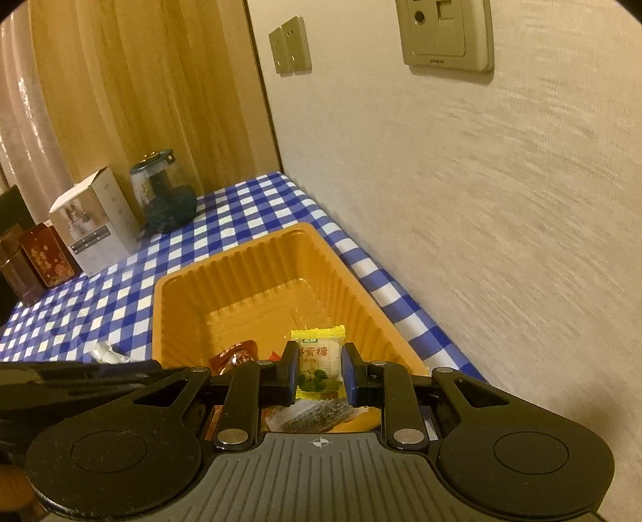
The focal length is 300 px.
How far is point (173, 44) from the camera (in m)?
0.44
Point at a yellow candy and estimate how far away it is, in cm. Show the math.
Pixel: (319, 361)
Opposite edges: (317, 328), (324, 400)
Span in the image = √((324 − 317)² + (400 − 328)²) = 72 px
True span ≈ 3.6 cm
Distance = focal length × true span ÷ span in the image = 300 × 3.6 ÷ 72 = 15.0 cm
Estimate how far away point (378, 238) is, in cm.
36.9
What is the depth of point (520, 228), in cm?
15.7
